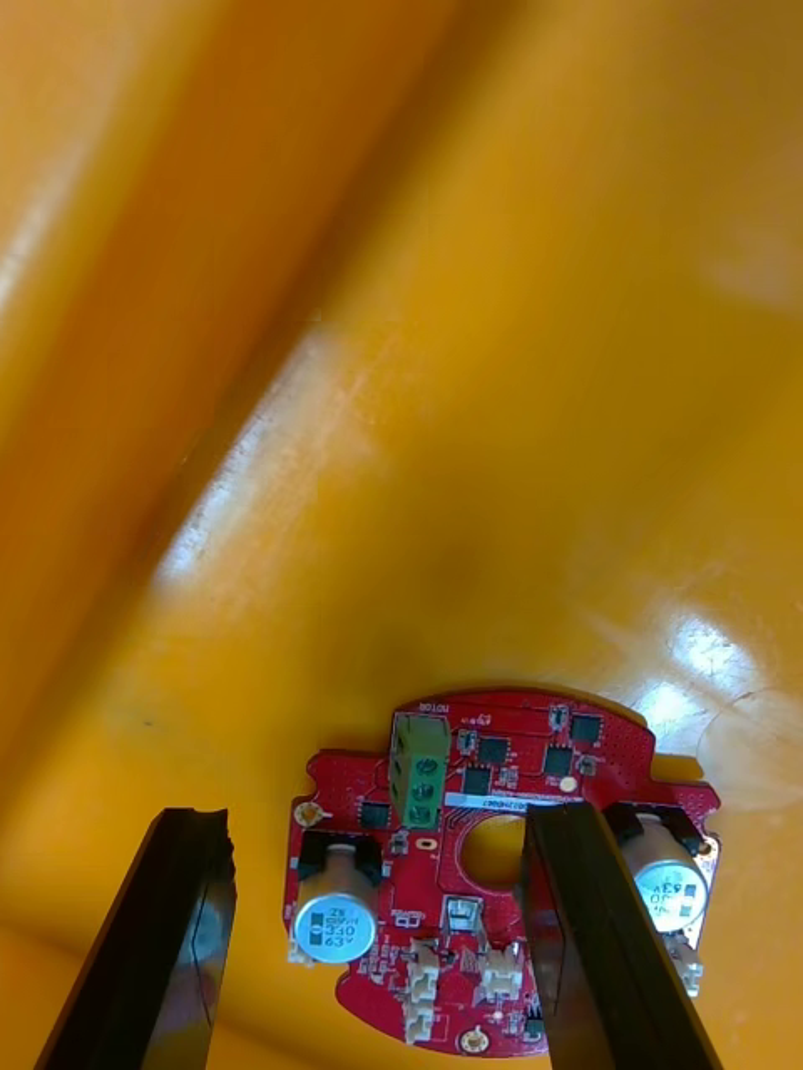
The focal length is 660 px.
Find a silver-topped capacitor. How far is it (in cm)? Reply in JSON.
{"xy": [338, 912], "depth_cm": 12.2}
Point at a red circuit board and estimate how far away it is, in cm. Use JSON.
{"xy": [414, 890], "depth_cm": 14.0}
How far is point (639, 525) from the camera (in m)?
0.120
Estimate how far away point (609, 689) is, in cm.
13.3
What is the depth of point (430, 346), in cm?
11.0
